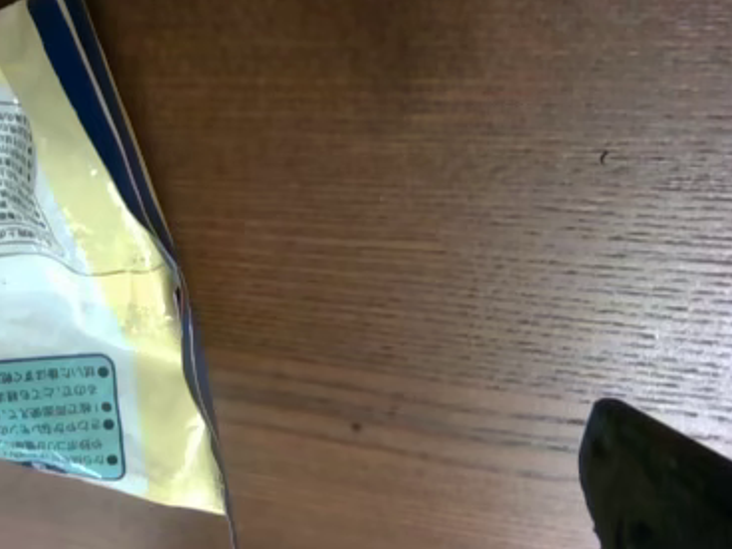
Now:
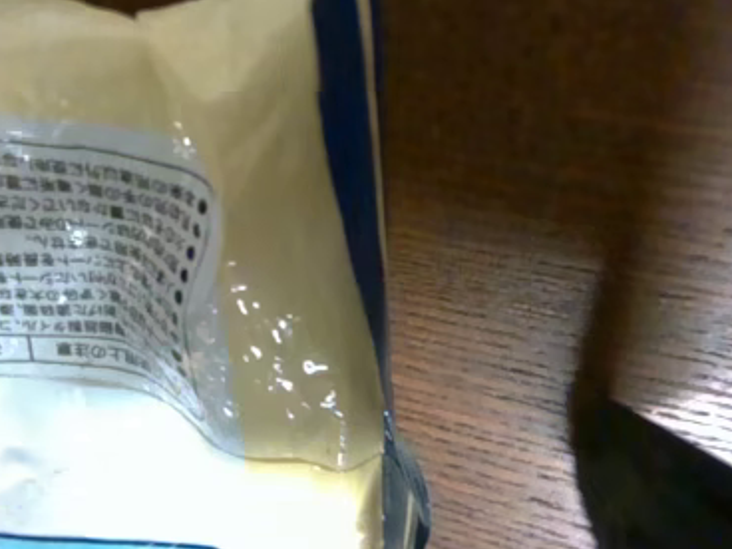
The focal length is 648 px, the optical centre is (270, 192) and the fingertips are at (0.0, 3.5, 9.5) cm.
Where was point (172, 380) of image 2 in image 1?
[46, 239]
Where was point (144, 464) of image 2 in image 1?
[44, 305]
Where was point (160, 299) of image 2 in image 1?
[24, 185]
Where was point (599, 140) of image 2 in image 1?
[274, 56]
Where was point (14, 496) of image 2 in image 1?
out of view
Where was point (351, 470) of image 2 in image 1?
[153, 270]
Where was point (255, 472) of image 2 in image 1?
[101, 283]
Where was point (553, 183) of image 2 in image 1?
[258, 86]
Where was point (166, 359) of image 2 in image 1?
[40, 225]
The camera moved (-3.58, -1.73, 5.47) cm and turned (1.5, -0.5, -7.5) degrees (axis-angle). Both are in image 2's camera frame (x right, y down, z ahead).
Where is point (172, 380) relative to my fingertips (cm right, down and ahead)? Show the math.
In image 1: (46, 239)
Lens distortion: small
With the camera's turn undone = (46, 239) rotated by (-1.5, 0.5, 7.5) degrees = (47, 227)
Disparity in y = 227 - 380 = -153 px
Pixels from centre = 227 - 192 = 35 px
Depth = (focal length · move down - pixels from centre · move ahead) / disparity = (648 · (-1.73) - 35 · 5.47) / (-153) = (-1121.04 - 191.45) / (-153) = -1312.49 / (-153) = 8.6 cm
Right of the camera = (x - centre x) · depth / focal length = (172 - 270) · 8.6 / 648 = -1.3 cm
Down from the camera = (y - centre y) · depth / focal length = (380 - 192) · 8.6 / 648 = 2.5 cm
Offset = (right, down, depth) - fingertips = (-1.3, 2.5, 8.6) - (0.0, 3.5, 9.5) = (-1.3, -1.0, -0.9) cm
Is that point where the fingertips would close? maybe
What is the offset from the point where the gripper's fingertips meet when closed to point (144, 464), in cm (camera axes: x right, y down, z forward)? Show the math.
In image 1: (44, 305)
Lens distortion: small
With the camera's turn undone = (44, 305) rotated by (-1.5, 0.5, 7.5) degrees = (35, 292)
Disparity in y = 292 - 464 = -172 px
Pixels from centre = 292 - 192 = 100 px
Depth = (focal length · move down - pixels from centre · move ahead) / disparity = (648 · (-1.73) - 100 · 5.47) / (-172) = (-1121.04 - 547) / (-172) = -1668.04 / (-172) = 9.7 cm
Right of the camera = (x - centre x) · depth / focal length = (144 - 270) · 9.7 / 648 = -1.9 cm
Down from the camera = (y - centre y) · depth / focal length = (464 - 192) · 9.7 / 648 = 4.1 cm
Offset = (right, down, depth) - fingertips = (-1.9, 4.1, 9.7) - (0.0, 3.5, 9.5) = (-1.9, 0.6, 0.2) cm
Is that point where the fingertips would close? yes
